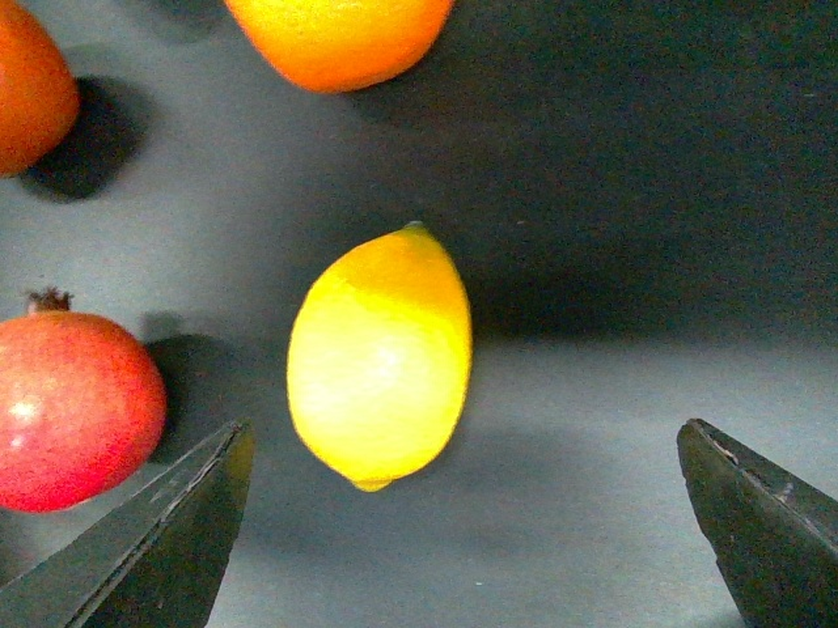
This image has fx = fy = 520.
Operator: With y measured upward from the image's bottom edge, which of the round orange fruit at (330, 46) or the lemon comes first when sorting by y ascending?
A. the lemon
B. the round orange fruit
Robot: A
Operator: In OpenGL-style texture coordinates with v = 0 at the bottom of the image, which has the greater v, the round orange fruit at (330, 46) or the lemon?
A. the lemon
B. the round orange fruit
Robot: B
